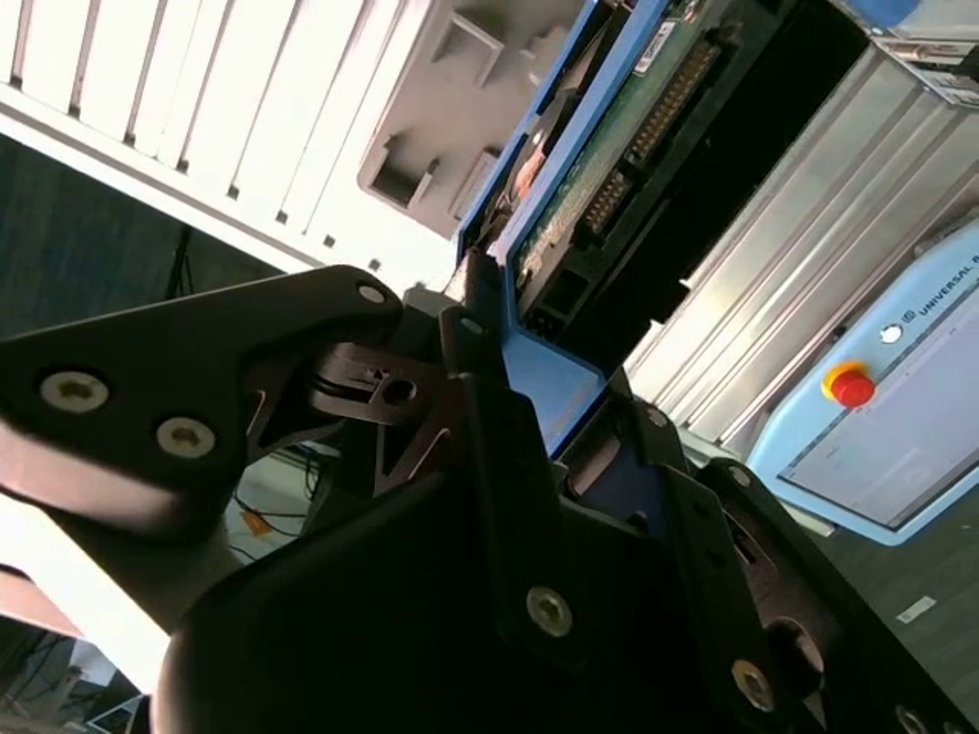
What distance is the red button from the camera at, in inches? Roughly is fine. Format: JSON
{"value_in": 18}
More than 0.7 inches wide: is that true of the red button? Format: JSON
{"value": true}
